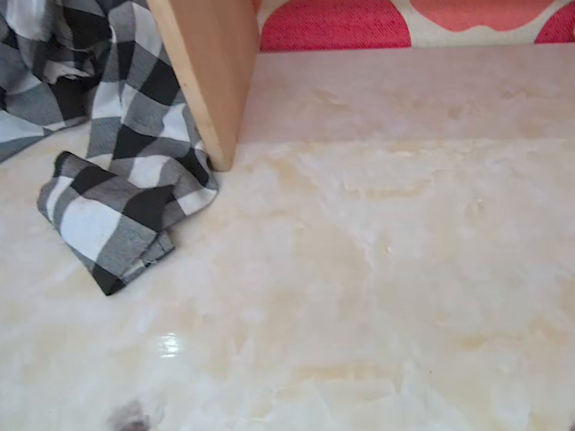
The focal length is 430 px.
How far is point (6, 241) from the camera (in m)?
0.362
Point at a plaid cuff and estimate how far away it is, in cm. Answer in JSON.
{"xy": [102, 212], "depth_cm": 33.2}
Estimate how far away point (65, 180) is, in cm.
35.0
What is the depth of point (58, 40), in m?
0.419
